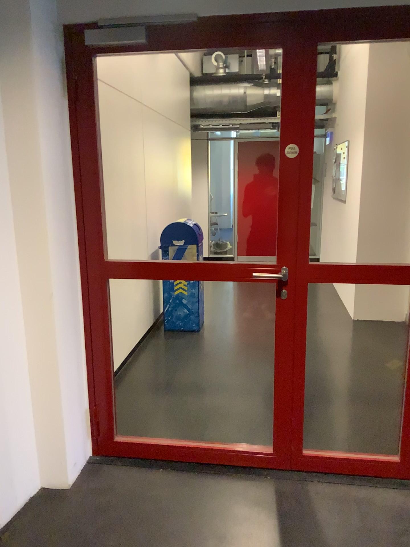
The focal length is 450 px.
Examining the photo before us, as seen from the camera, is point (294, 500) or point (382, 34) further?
point (294, 500)

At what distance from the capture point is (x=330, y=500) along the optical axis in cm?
214

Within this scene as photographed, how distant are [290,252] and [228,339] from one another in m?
2.26

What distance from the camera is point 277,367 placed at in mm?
2256

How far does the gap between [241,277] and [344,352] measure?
217 centimetres

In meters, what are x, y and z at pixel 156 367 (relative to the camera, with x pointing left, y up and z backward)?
(0.40, -0.77, -3.68)

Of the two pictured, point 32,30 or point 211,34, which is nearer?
point 32,30

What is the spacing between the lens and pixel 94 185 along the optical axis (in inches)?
86.8

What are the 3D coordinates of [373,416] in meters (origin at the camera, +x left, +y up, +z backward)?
(-1.06, -0.91, -2.86)

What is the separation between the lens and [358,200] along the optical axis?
4.68 m

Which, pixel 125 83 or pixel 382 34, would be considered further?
pixel 125 83

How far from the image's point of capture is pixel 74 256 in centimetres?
227

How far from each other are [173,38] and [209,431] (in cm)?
210

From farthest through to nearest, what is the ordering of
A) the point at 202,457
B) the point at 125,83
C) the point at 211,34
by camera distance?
the point at 125,83, the point at 202,457, the point at 211,34

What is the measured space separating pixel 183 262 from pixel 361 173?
303cm

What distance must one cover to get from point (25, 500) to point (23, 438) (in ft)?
1.00

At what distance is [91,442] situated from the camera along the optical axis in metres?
2.47

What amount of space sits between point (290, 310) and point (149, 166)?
2.58 metres

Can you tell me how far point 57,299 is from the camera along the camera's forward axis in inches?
82.2

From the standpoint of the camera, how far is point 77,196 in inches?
87.4

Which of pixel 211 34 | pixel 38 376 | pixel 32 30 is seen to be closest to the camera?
pixel 32 30

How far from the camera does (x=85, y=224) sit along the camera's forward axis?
2.25m

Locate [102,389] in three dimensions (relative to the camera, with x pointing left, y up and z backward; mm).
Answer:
(553, -626, -2432)
